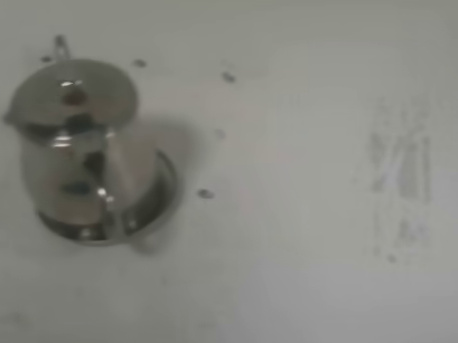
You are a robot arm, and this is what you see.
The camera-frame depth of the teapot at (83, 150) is 38.9 centimetres.
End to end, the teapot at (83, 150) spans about 11.8 centimetres.
